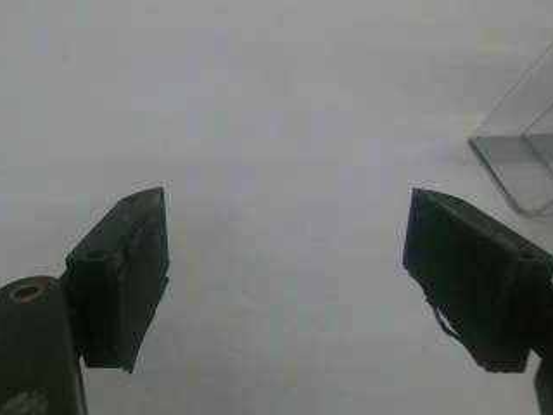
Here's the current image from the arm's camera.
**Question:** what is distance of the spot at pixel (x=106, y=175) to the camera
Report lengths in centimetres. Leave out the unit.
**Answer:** 16.6

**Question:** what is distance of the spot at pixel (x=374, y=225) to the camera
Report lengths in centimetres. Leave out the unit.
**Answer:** 18.4

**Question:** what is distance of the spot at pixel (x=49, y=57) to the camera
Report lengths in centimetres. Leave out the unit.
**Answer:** 20.2

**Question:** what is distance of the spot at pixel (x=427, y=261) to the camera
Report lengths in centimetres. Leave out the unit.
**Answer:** 9.7

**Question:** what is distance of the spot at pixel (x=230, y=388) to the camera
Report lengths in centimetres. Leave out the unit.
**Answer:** 12.7

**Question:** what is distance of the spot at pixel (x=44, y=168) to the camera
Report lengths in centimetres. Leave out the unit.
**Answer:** 16.1

